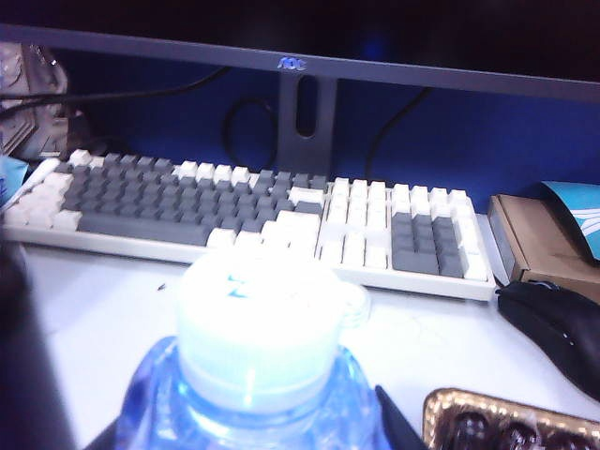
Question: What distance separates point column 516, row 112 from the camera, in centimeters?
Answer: about 46.9 centimeters

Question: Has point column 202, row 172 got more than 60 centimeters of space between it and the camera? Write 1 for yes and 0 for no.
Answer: 0

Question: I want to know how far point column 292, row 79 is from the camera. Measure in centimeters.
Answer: about 46.5 centimeters

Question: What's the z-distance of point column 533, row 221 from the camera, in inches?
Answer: about 18.0 inches

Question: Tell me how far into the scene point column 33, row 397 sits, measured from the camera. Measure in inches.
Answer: about 10.5 inches

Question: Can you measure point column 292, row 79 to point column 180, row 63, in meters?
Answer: about 0.149 meters

